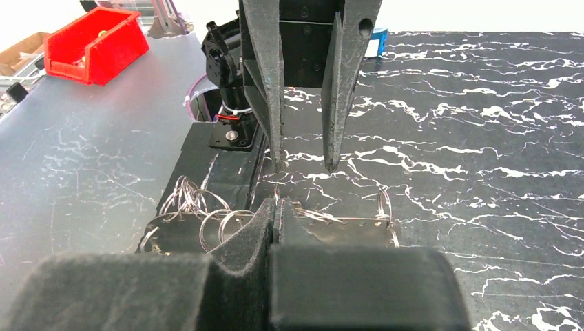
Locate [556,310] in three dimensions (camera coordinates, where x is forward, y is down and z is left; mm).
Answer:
(295, 142, -263)

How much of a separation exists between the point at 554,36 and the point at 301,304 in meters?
0.818

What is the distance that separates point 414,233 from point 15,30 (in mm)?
1086

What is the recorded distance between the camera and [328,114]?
17.6cm

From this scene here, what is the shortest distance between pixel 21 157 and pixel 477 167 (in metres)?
0.705

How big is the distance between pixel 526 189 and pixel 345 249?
1.503 feet

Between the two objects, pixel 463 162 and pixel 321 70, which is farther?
pixel 463 162

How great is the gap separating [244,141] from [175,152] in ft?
0.357

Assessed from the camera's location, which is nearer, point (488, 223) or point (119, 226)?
point (488, 223)

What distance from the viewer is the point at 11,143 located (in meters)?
0.507

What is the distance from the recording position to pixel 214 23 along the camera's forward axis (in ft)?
1.283

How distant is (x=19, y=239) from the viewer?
386 mm

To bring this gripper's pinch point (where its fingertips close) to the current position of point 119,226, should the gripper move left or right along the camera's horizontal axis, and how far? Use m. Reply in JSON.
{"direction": "left", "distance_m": 0.218}

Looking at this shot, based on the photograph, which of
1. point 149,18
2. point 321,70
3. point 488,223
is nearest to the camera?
point 321,70

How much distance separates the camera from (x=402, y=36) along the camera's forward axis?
63.2 centimetres

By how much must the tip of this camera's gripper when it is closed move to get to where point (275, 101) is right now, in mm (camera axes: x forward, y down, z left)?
(13, -54, 1)

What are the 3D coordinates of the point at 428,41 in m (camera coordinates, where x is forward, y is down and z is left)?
(0.615, -0.264, -0.281)

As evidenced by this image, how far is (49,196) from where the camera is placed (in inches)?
16.81

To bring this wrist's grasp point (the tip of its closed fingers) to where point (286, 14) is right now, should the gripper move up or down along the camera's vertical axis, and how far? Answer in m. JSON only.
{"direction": "up", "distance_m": 0.110}

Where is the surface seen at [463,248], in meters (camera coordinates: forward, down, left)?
(0.340, 0.092, -0.196)

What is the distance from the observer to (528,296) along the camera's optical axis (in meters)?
0.304

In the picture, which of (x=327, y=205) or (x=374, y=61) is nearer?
(x=327, y=205)

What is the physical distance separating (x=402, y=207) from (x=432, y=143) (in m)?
0.128

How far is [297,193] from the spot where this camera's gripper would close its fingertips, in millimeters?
253

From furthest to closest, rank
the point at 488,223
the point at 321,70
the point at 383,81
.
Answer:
1. the point at 383,81
2. the point at 488,223
3. the point at 321,70

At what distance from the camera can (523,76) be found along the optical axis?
0.524 metres

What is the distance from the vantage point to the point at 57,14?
33.27 inches
